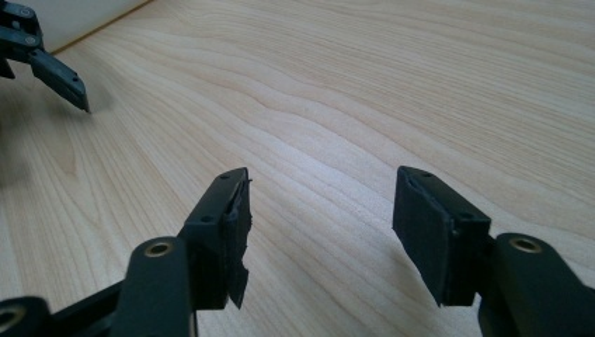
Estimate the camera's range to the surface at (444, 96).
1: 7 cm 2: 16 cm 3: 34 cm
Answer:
2
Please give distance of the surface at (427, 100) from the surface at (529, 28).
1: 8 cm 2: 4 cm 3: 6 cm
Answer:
1
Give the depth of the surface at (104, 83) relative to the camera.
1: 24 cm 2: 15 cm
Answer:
1
